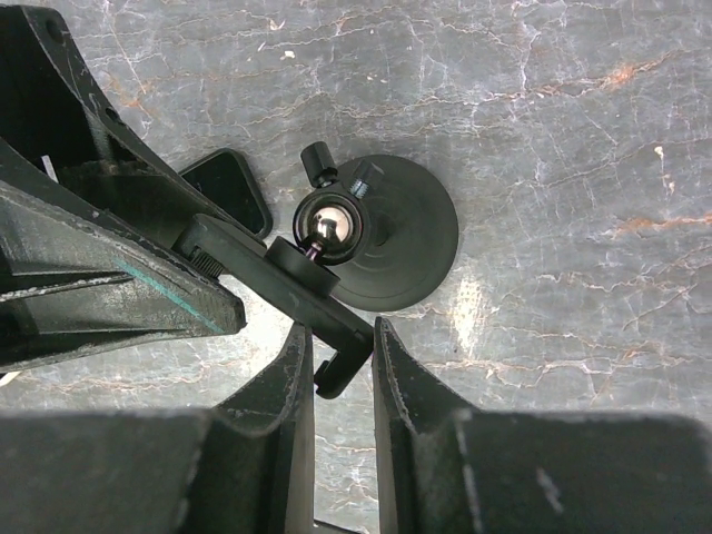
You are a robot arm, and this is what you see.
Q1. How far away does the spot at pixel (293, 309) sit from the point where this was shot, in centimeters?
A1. About 13.7 centimeters

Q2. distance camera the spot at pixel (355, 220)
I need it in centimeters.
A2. About 14.8 centimeters

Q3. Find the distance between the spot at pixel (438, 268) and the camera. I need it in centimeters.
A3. About 30.9 centimeters

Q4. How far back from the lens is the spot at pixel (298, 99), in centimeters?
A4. About 32.5 centimeters

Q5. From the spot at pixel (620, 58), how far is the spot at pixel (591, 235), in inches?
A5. About 4.7 inches

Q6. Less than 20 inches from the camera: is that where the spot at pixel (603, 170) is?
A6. Yes

